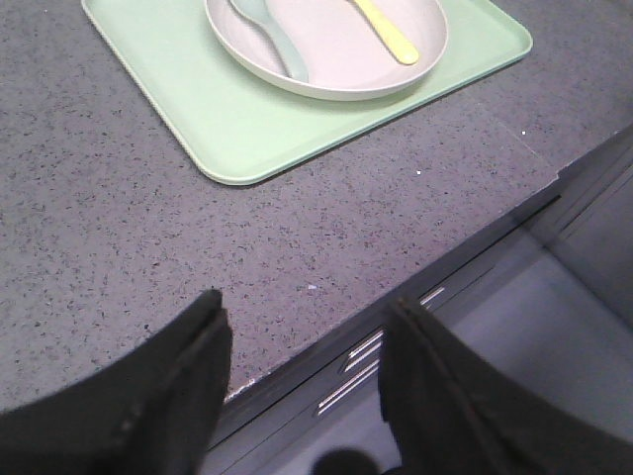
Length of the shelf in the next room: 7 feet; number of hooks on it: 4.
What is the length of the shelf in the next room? 7 feet
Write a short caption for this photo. Plate and utensils on a green tray
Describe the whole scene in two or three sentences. A light-green tray lies on a speckled purplish-grey surface, and on it is a pinkish-cream plate with a grey-green utensil and a yellow one. Two dark, blurry gripper fingers reach in from the bottom of the view. Beyond the edge of the surface, at the lower right, is a darker grey area.
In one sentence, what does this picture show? A pale plate holding two utensils sits on a light-green tray on a speckled surface, with dark gripper fingers in the foreground.
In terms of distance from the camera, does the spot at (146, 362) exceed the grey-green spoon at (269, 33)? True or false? False
